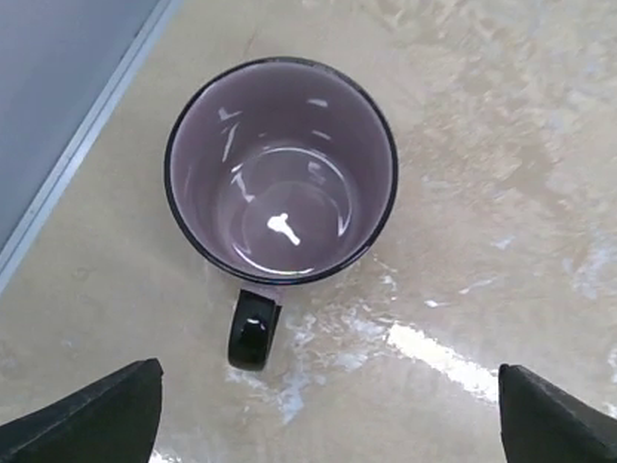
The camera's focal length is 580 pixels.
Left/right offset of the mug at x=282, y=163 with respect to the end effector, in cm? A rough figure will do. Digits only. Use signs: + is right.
-3
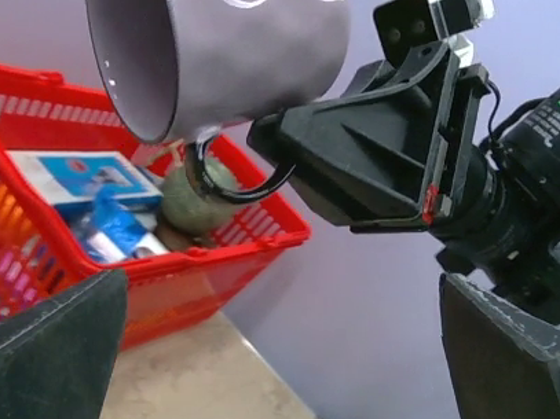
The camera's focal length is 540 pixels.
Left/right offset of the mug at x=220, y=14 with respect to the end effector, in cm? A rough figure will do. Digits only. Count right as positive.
-2
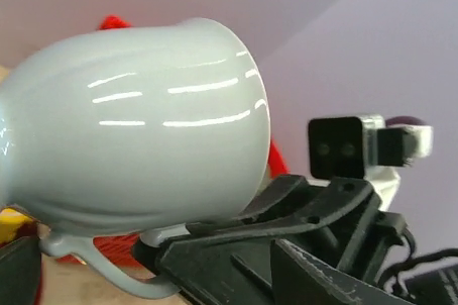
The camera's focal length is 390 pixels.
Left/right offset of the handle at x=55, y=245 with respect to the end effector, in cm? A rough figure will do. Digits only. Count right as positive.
-3
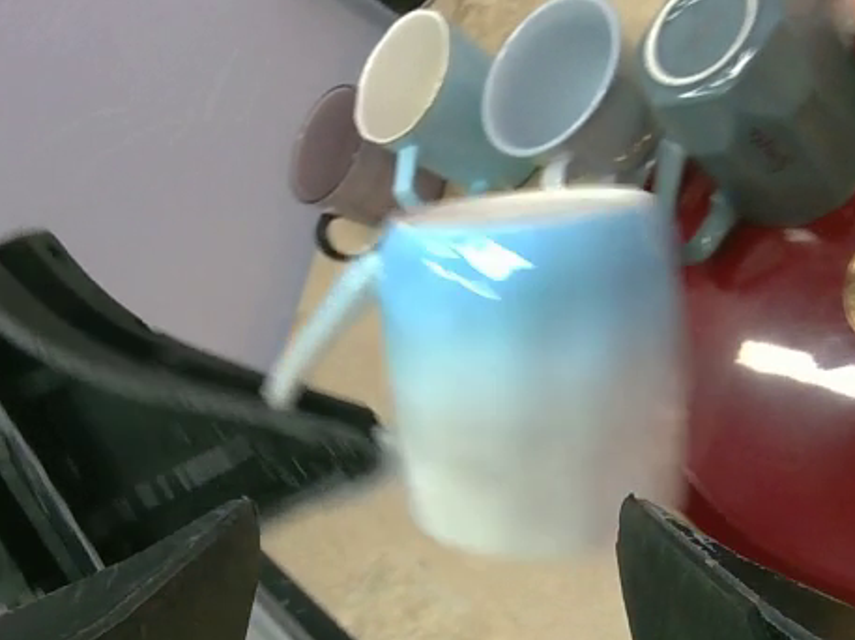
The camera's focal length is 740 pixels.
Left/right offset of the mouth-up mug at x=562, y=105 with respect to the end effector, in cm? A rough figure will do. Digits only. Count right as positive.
+7
